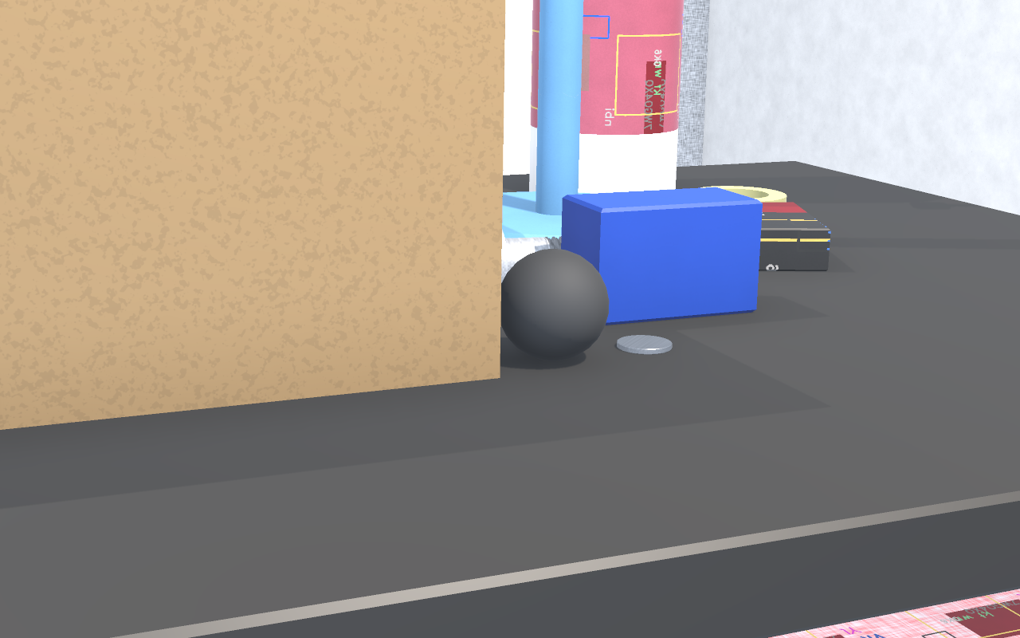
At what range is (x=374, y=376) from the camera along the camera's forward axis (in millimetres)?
493

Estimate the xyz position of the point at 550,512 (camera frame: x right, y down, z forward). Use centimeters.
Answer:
(1.1, 5.1, 39.1)

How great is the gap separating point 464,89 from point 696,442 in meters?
0.14

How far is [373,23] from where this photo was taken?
0.47m

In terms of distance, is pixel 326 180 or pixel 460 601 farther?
pixel 326 180

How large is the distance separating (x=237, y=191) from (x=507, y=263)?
0.557 ft

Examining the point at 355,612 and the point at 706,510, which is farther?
the point at 706,510

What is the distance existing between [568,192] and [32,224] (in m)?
0.35

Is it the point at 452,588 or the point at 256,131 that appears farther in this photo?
the point at 256,131

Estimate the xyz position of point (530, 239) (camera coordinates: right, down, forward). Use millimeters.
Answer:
(8, -33, 621)

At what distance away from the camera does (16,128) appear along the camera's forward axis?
0.43m

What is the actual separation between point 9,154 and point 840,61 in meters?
3.74

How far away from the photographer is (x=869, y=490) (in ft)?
1.35

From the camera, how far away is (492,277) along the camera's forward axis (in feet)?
1.65

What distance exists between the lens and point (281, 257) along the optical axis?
471mm

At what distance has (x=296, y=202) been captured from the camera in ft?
1.54

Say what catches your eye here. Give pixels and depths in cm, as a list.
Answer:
- coin (644,344): 54.9 cm

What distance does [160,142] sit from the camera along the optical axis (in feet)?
1.47
